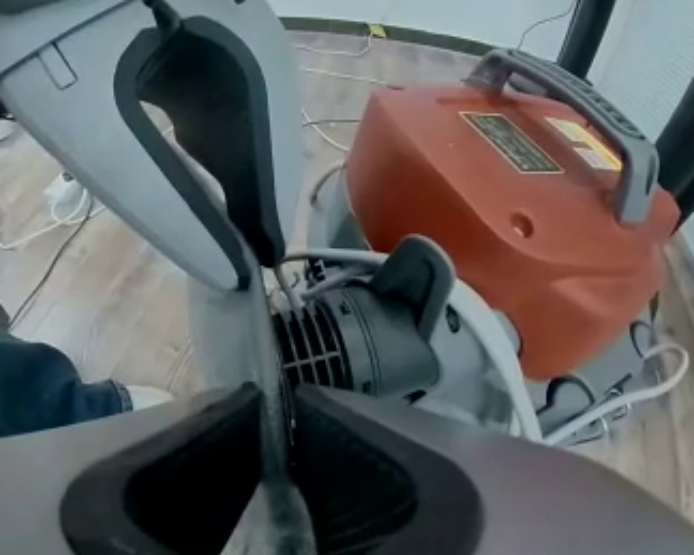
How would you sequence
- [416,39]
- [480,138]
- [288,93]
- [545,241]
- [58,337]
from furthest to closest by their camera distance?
[416,39], [58,337], [480,138], [545,241], [288,93]

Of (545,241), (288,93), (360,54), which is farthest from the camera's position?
(360,54)

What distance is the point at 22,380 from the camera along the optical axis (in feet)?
0.843

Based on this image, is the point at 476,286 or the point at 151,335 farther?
the point at 151,335

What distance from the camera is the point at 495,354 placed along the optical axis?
5.16 inches

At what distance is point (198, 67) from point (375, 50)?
5.710ft

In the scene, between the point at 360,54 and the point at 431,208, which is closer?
the point at 431,208

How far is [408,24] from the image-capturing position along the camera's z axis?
1.496 m

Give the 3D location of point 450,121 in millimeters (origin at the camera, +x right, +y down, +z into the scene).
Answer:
(62, -86, 170)

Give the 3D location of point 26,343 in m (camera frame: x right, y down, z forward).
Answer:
(-0.389, 0.102, 0.284)

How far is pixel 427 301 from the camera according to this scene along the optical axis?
0.421 ft

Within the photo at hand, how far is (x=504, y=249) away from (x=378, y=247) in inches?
2.79

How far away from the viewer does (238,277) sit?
109mm

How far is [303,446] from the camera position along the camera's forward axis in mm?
103

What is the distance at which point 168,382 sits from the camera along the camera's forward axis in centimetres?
48.7

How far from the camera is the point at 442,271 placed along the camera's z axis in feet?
0.369

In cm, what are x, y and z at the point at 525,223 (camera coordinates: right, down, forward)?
(7.7, -2.1, 13.3)

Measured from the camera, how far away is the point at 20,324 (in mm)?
453

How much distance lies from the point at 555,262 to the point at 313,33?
6.464ft

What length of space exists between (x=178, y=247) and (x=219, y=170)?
48mm

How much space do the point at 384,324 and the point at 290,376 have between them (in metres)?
0.045

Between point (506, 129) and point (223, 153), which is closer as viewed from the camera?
point (223, 153)

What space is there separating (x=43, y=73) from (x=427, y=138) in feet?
0.519
